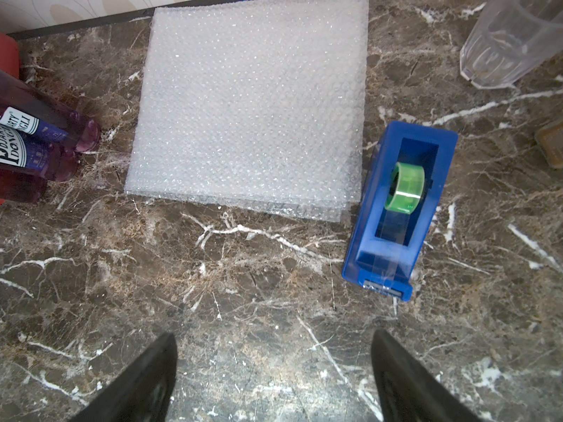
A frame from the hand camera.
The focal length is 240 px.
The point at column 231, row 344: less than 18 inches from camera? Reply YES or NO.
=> YES
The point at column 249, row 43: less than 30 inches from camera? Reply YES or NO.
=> YES
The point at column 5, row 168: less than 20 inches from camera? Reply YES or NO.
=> YES
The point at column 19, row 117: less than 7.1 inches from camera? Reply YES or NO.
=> NO
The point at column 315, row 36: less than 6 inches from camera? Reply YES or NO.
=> NO
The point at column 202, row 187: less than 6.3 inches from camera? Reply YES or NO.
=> NO
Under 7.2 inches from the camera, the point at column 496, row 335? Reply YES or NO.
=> NO
